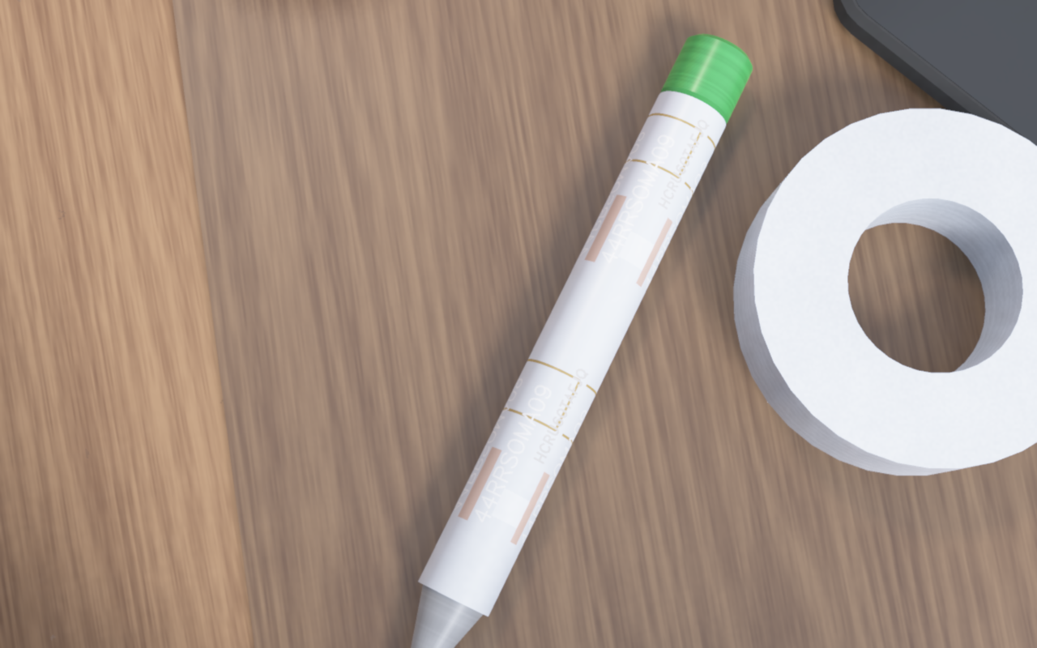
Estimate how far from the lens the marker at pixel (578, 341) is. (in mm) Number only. 271
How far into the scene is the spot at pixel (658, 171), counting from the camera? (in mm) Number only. 277
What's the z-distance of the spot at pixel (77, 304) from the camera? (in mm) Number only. 282
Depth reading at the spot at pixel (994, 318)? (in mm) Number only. 284
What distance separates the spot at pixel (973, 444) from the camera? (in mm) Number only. 266
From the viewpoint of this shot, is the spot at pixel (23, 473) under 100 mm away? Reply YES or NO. NO
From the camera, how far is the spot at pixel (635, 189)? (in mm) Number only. 277
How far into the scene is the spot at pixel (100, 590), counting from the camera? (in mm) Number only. 274
